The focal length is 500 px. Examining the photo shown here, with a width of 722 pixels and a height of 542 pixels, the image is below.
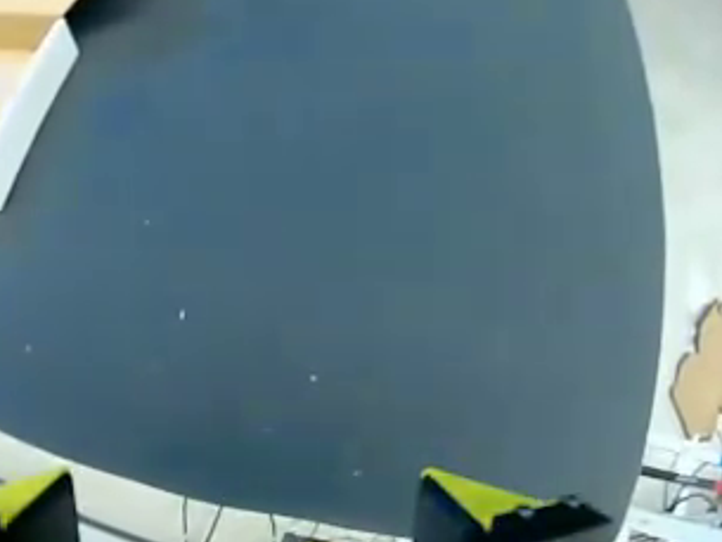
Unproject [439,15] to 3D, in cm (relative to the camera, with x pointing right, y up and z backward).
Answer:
(7.5, 21.0, -37.4)

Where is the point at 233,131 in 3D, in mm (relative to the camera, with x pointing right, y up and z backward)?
(-82, 93, -312)

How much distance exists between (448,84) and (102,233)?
0.882 ft

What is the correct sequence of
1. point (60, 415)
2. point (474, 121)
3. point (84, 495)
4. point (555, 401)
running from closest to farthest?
1. point (60, 415)
2. point (555, 401)
3. point (474, 121)
4. point (84, 495)

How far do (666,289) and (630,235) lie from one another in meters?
0.06

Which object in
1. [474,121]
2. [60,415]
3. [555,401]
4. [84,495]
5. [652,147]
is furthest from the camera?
[84,495]

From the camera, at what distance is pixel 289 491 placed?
10.51 inches

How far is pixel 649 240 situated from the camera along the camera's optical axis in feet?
1.19

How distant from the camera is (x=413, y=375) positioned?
0.30 meters

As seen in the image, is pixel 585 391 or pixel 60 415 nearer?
pixel 60 415

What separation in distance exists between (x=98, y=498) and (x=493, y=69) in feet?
3.25

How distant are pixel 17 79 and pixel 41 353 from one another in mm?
217

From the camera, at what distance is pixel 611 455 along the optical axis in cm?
31.3

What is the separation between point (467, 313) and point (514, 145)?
5.29 inches

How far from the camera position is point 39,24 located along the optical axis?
0.27m

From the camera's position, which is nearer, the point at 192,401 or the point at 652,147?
the point at 192,401

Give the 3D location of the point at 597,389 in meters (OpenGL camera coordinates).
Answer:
(0.174, -0.080, -0.321)

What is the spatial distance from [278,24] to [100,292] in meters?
0.24

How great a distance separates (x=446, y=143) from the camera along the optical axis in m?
0.34

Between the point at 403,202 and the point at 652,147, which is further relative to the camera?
the point at 652,147

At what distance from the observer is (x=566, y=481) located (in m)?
0.30

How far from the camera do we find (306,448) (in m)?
0.27

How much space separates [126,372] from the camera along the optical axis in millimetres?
264
